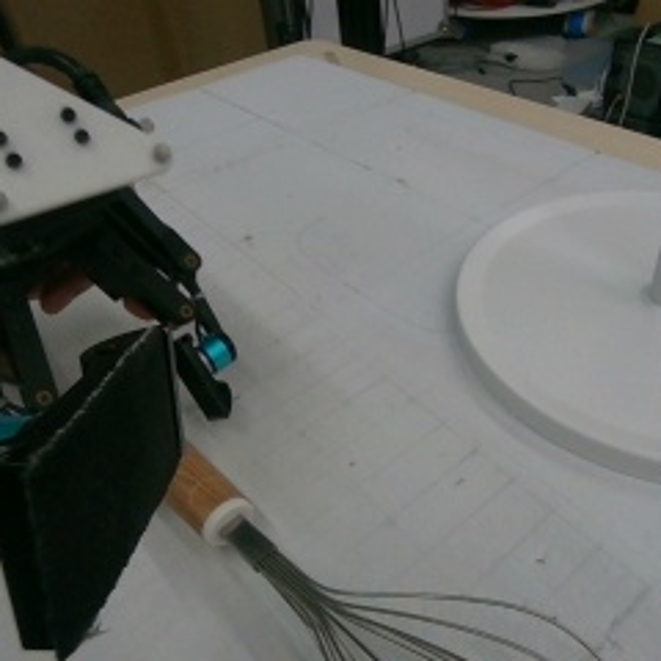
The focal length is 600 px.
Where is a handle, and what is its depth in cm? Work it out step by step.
Position in the image: (205, 499)
Opposite edges: (182, 519), (223, 474)
Span in the image = √((223 − 182)² + (519 − 474)²) = 61 px
Real span ≈ 2.1 cm
Depth = focal length × real span ÷ span in the image = 600 × 2.1 ÷ 61 = 20.7 cm
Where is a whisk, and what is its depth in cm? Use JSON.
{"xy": [345, 615], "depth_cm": 20.2}
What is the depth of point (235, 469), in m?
0.25
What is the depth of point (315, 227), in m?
0.39
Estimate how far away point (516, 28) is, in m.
2.81
